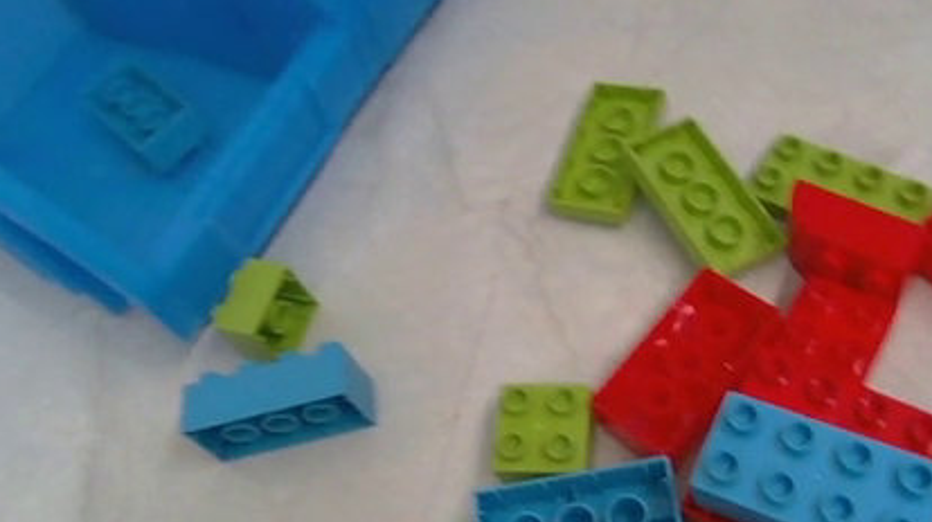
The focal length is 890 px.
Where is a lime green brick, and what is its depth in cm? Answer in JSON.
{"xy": [545, 421], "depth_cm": 29.6}
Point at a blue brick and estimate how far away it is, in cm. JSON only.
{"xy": [849, 496], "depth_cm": 23.6}
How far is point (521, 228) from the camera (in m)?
0.36
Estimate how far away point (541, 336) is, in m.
0.34
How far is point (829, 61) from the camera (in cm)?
37.0
